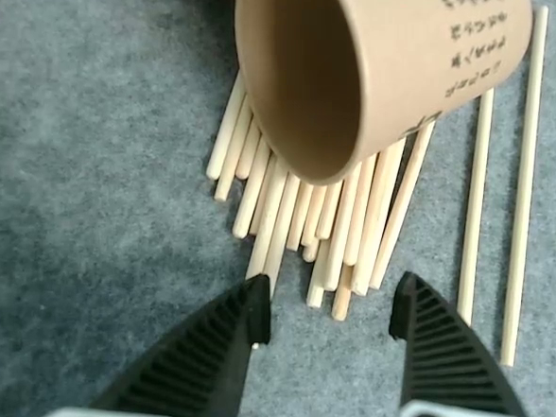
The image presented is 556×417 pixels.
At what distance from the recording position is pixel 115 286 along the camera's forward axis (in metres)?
0.153

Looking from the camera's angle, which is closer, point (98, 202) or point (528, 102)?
point (98, 202)

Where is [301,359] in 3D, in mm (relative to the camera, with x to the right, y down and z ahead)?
(9, 56, 157)

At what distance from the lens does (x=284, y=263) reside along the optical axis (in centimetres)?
16.7

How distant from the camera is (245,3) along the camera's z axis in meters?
0.150

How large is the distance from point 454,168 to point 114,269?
0.153 metres

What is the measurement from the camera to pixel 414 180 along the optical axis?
185mm

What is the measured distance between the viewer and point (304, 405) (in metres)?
0.153

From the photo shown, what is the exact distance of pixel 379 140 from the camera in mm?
128

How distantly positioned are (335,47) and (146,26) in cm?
8.2

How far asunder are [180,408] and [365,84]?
0.280 ft

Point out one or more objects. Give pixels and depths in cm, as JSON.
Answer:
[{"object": "paper cup", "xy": [381, 65], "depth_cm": 11.1}, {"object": "chopsticks", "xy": [296, 207], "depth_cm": 16.7}]

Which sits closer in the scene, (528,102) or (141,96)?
(141,96)

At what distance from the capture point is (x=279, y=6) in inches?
6.20

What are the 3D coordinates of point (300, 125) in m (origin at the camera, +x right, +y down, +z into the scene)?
(0.009, -0.033, 0.170)

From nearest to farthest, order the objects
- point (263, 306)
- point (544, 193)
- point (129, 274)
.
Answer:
point (263, 306), point (129, 274), point (544, 193)

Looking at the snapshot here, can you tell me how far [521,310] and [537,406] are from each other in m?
0.038

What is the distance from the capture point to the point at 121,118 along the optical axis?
172 mm
